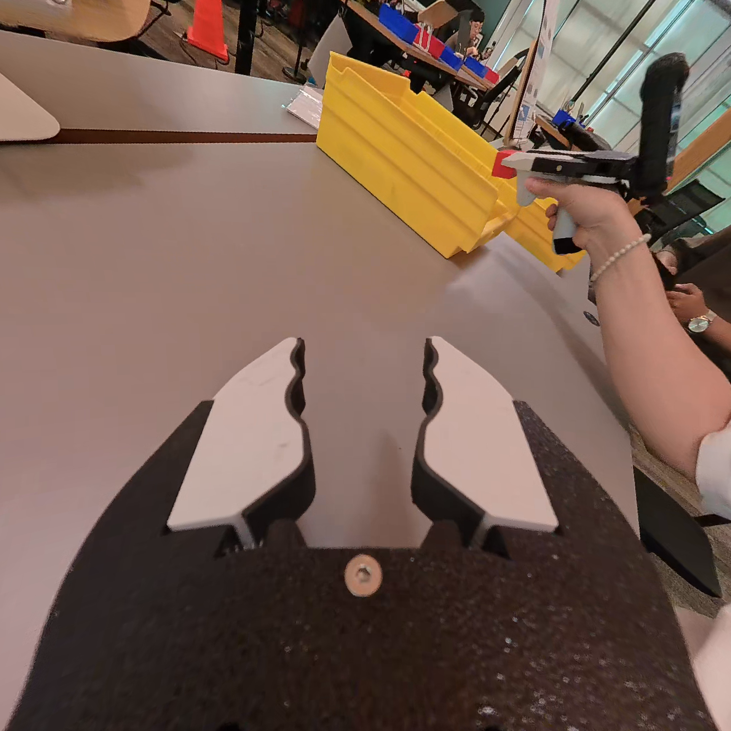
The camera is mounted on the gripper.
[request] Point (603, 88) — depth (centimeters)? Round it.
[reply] 491 centimeters
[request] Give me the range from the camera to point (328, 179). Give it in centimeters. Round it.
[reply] 41 centimeters
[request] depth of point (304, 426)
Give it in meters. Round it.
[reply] 0.08 meters
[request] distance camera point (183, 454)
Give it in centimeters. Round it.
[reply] 7 centimeters
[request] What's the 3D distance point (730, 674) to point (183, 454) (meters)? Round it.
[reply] 0.39 meters
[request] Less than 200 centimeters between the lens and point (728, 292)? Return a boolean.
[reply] True
